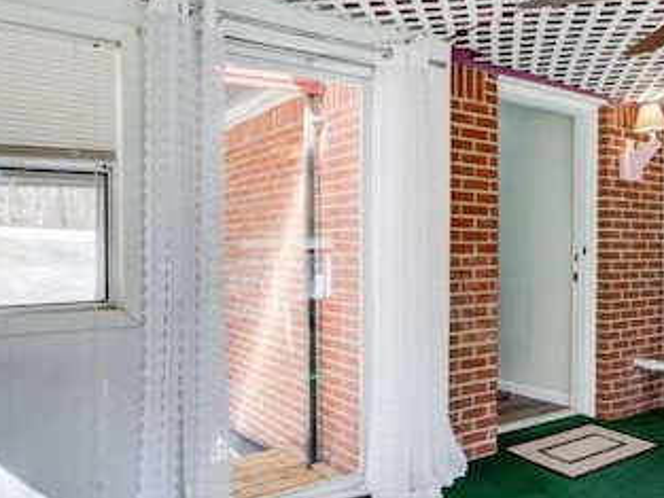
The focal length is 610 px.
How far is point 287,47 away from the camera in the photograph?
8.74 feet

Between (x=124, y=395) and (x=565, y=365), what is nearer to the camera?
(x=124, y=395)

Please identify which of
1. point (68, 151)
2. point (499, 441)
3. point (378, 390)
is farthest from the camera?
point (499, 441)

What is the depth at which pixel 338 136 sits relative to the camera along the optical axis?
314 centimetres

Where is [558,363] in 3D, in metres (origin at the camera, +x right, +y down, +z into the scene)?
(1.67, 0.84, 4.34)

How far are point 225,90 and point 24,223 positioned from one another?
0.92 metres

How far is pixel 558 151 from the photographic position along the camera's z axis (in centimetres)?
426

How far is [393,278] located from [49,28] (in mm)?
1654

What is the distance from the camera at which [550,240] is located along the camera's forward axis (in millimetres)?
4349

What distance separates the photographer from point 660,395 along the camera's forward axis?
421 cm

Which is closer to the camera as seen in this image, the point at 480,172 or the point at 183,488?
the point at 183,488

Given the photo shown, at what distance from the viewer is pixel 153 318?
225cm

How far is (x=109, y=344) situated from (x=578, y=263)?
10.0 ft

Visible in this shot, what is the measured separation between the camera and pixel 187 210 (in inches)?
91.0

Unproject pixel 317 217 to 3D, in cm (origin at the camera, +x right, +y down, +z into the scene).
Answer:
(-6, -17, 323)

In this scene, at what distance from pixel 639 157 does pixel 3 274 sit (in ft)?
12.3

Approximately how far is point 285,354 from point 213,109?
150 centimetres

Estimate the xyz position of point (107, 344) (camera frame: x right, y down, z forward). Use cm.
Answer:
(-79, 34, 230)

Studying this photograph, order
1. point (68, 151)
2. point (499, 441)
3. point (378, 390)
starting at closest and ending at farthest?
point (68, 151) < point (378, 390) < point (499, 441)

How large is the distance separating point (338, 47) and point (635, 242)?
2.65 metres

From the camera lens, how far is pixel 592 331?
4.00 m

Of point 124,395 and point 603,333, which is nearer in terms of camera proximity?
point 124,395

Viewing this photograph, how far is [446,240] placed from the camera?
120 inches
